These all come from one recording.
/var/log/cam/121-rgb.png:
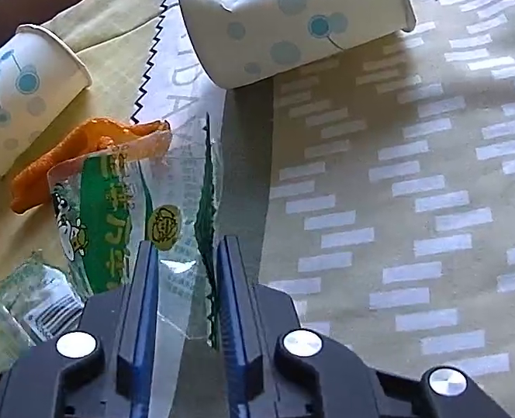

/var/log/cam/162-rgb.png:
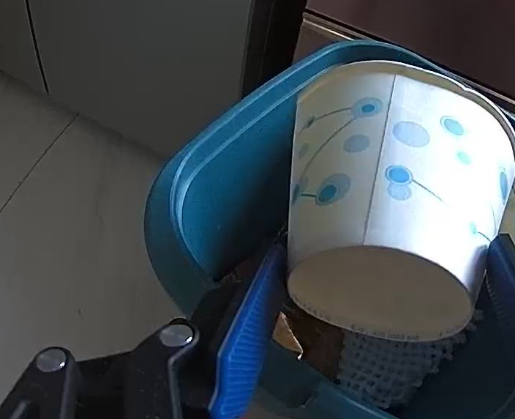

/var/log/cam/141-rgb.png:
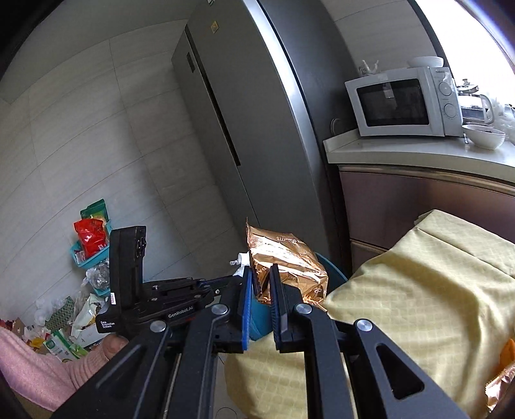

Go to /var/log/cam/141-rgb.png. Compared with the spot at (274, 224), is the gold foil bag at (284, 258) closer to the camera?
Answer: Yep
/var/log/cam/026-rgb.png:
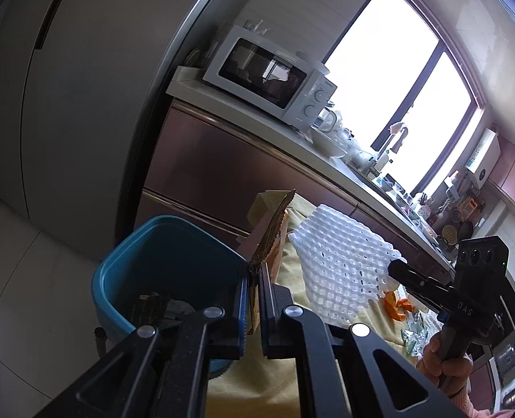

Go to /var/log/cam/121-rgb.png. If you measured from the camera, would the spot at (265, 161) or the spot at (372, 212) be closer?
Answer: The spot at (372, 212)
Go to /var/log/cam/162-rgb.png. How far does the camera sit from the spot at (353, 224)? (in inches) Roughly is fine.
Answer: 4 in
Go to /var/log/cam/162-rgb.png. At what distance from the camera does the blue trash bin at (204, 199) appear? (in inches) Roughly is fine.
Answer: 9 in
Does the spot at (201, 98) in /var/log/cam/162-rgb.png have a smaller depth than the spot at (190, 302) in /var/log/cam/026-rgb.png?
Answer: Nope
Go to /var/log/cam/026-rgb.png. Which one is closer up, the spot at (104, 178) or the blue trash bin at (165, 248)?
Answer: The blue trash bin at (165, 248)
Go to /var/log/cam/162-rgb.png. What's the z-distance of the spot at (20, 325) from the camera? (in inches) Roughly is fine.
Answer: 30 in
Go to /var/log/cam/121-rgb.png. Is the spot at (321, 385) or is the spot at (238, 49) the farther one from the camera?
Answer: The spot at (238, 49)
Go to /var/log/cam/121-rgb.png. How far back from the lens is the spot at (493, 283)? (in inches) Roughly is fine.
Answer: 4 in
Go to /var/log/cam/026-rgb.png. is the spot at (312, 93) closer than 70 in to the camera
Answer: Yep
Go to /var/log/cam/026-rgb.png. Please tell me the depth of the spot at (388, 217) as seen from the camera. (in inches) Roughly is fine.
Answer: 32 in
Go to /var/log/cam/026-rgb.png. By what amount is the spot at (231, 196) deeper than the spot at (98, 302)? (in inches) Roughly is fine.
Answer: 21 in
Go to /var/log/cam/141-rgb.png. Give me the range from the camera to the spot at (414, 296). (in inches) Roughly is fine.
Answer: 7 in
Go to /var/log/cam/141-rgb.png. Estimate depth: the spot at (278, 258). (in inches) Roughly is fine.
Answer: 5 in
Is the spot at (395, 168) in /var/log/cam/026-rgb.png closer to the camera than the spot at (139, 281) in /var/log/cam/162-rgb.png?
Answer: Nope
